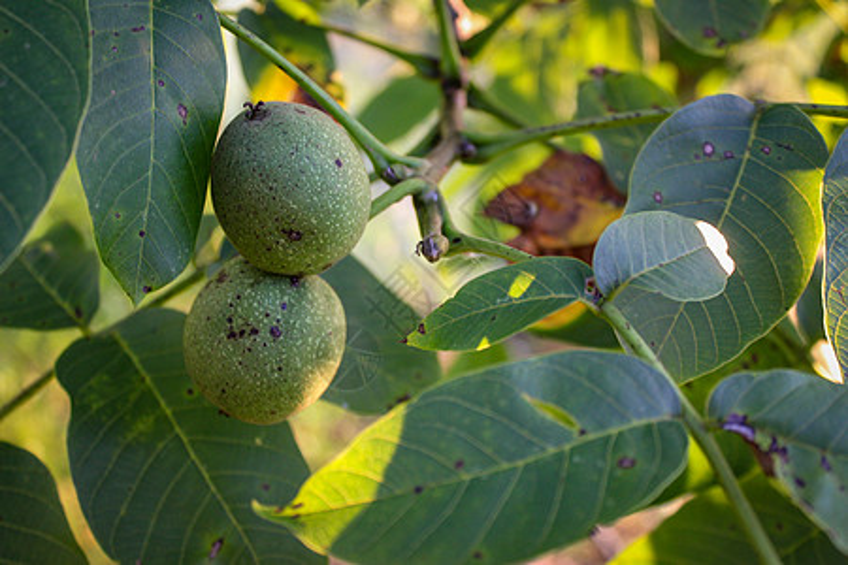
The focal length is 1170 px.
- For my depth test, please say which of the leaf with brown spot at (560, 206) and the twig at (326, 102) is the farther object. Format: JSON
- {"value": "leaf with brown spot"}
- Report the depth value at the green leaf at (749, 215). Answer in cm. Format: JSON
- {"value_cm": 32.9}
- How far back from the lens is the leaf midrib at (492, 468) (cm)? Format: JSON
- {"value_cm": 26.1}
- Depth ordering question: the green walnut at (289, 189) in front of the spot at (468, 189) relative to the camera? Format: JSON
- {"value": true}
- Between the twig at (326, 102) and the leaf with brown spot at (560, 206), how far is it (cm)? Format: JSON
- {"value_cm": 14.7}
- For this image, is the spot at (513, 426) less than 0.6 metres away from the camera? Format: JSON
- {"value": true}
